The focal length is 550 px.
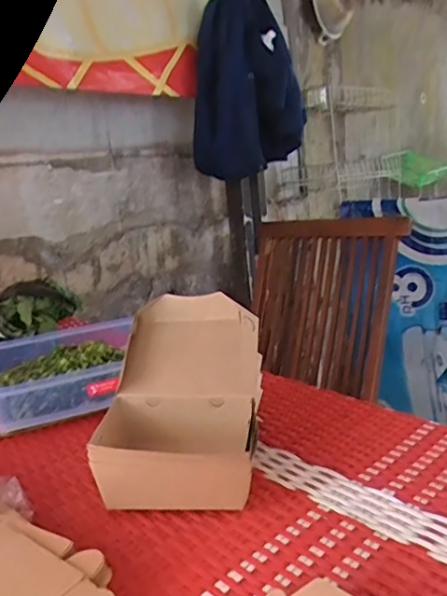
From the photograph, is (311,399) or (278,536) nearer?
(278,536)

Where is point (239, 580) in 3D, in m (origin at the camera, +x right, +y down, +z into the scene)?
(0.012, 0.208, 0.402)

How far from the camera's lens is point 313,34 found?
1718 millimetres

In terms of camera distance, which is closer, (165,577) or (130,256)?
(165,577)

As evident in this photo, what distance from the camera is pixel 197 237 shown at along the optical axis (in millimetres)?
1714

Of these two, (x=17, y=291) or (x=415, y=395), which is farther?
(x=415, y=395)

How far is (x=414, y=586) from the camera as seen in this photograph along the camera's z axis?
373mm

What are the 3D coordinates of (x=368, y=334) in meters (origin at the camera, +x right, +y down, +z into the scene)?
(0.368, 0.092, 1.384)

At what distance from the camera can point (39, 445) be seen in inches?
25.23

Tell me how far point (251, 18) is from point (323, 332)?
0.823m

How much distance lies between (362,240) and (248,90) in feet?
1.569

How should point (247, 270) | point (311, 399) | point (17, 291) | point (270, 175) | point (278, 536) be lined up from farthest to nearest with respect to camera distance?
point (270, 175)
point (247, 270)
point (17, 291)
point (311, 399)
point (278, 536)

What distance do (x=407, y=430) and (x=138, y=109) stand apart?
1.144m

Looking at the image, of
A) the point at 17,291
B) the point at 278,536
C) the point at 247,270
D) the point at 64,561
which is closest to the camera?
the point at 64,561

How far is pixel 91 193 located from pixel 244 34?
1.839 feet

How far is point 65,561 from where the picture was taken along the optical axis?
0.395 m

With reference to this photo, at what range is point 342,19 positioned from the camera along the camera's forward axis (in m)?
1.724

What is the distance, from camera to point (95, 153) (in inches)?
56.62

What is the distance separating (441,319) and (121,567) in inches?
57.33

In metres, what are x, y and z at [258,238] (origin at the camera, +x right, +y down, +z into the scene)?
(0.101, -0.175, 1.597)

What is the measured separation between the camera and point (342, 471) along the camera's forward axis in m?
0.519

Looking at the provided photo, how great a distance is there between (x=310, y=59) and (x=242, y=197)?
22.22 inches

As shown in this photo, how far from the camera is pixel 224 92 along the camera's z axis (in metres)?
1.385
